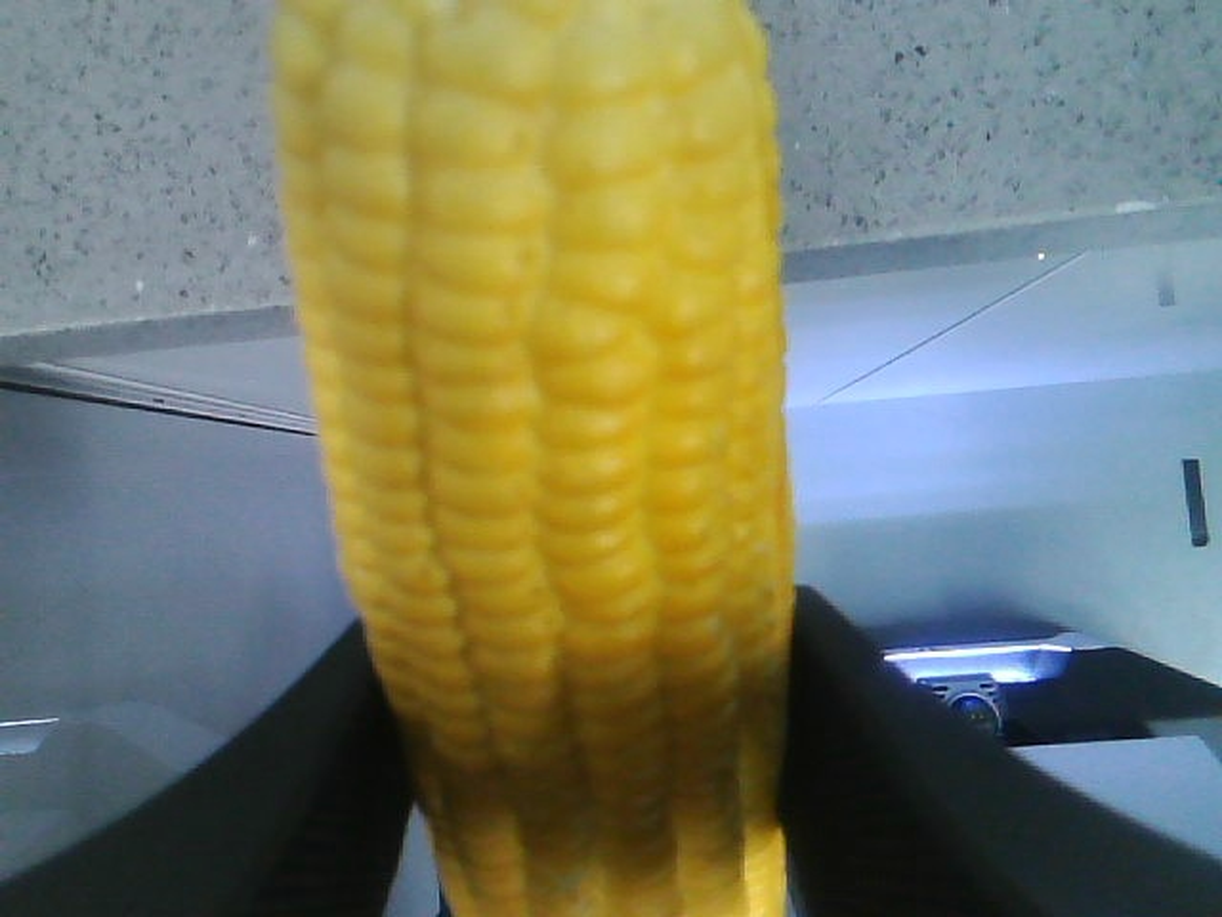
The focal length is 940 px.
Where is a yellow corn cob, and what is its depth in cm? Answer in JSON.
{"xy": [527, 186], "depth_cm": 7.1}
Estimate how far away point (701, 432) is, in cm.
8.1
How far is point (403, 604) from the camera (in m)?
0.087
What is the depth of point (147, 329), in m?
0.269
